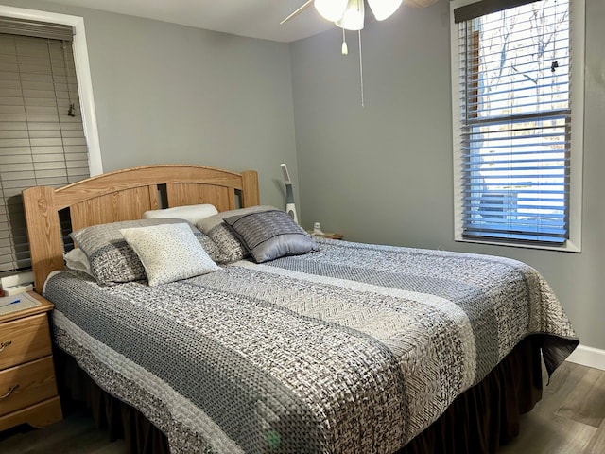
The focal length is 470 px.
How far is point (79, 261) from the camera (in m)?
2.564
